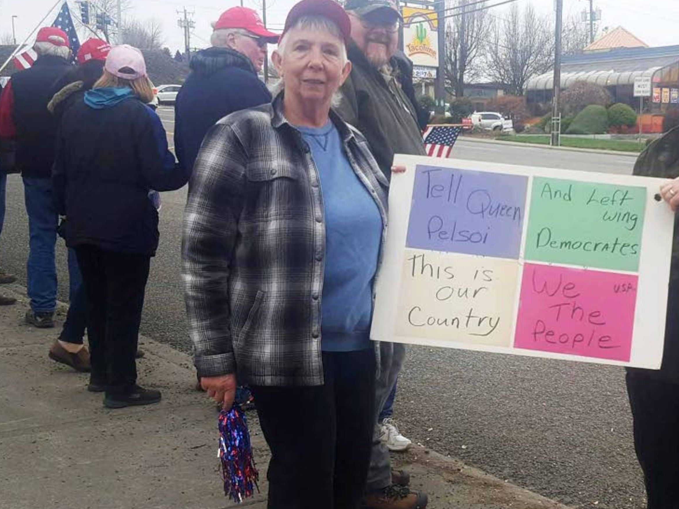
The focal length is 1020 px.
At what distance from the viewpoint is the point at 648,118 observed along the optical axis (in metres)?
47.1

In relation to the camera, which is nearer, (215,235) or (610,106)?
(215,235)

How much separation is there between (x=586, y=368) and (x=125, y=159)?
128 inches

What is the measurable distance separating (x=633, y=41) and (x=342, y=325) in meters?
65.3

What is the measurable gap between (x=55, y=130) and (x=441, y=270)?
4311 mm

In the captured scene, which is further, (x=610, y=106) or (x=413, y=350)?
(x=610, y=106)

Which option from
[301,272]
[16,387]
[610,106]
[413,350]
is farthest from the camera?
[610,106]

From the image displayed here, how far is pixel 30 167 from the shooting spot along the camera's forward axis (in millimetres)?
6951

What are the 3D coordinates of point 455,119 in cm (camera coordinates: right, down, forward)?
(496, -580, 4376)

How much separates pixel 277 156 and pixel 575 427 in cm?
306

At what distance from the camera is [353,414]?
10.3 feet

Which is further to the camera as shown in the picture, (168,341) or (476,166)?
(168,341)

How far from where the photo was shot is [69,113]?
556 centimetres

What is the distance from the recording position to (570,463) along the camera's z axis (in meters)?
4.80

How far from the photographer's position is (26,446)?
16.2 feet

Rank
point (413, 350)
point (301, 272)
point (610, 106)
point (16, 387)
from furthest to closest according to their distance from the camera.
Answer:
point (610, 106), point (413, 350), point (16, 387), point (301, 272)

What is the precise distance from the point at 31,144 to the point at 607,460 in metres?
4.31

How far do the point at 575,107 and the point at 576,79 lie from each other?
12.1 feet

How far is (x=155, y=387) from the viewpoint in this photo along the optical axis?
19.5 feet

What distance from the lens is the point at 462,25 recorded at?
7749 cm

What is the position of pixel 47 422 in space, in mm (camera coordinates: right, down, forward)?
(-1510, 867, 5309)

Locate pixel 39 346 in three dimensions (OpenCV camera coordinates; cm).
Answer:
(-202, 62, 694)

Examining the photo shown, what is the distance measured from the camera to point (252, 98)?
5026 mm
